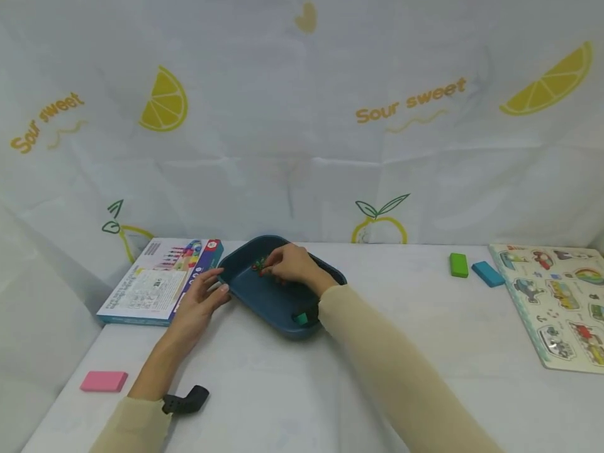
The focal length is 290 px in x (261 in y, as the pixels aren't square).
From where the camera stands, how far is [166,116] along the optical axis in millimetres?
502

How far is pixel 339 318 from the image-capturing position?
0.40 metres

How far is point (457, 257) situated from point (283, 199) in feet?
1.31

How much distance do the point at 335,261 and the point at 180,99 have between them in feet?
1.52

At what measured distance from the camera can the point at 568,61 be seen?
417mm

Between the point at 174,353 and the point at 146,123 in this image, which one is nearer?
the point at 174,353

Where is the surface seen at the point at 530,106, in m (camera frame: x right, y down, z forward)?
(0.373, -0.217, 0.471)

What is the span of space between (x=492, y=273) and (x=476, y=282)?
0.04 meters

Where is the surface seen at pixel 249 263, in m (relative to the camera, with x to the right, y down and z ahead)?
(-0.115, 0.090, 0.654)

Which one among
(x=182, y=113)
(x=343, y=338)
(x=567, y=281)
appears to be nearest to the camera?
(x=343, y=338)

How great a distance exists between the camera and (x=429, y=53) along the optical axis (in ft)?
1.32

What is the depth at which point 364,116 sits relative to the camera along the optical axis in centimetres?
46.5

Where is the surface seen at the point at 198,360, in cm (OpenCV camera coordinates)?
(-17.7, 25.4, 50.8)

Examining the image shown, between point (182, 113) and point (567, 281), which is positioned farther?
point (567, 281)

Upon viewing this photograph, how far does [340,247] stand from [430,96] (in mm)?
397

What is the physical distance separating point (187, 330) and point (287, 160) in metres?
0.37

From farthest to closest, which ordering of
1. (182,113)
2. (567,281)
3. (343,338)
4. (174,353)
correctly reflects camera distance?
(567,281) → (182,113) → (174,353) → (343,338)

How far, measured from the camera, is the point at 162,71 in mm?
451

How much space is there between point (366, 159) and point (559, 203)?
17.04 inches

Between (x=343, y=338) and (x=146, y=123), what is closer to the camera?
(x=343, y=338)

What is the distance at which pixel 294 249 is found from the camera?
0.57 m

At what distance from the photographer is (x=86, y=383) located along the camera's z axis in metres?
0.47

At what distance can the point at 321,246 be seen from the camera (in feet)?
2.34
